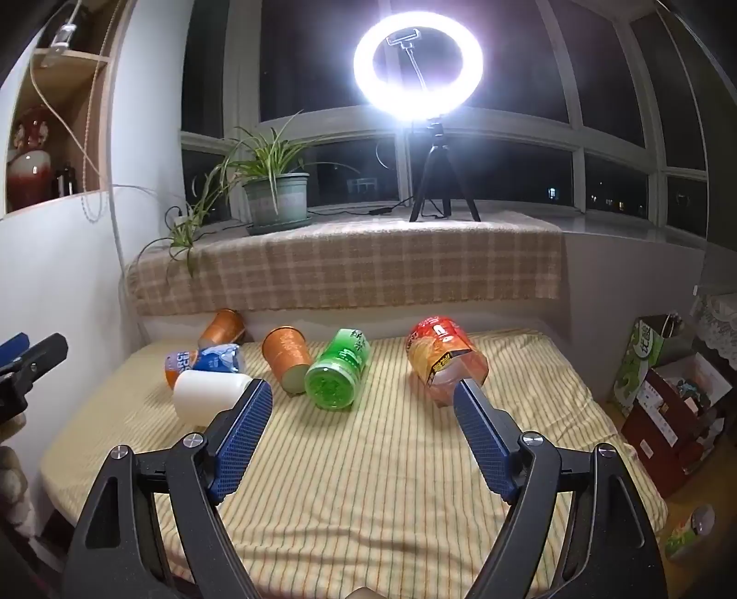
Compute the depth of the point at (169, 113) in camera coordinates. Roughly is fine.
about 0.56 metres
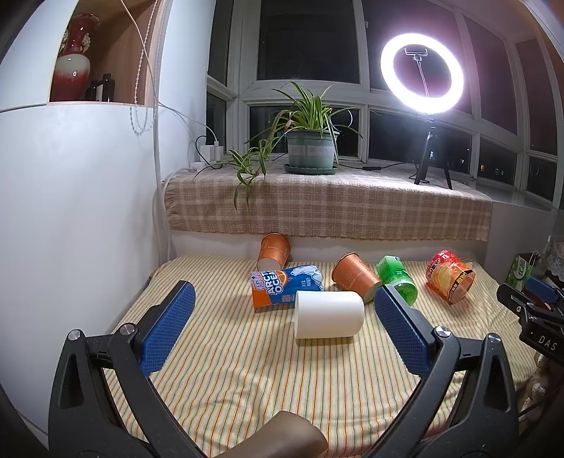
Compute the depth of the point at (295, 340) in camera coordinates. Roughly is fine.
about 0.29 metres
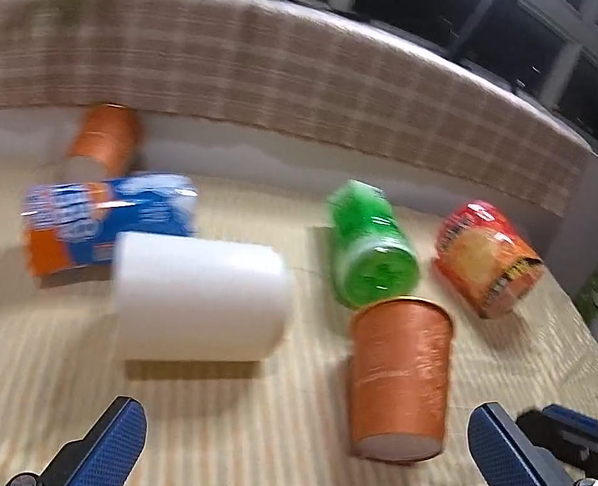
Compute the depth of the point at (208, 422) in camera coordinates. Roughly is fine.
about 0.20 metres
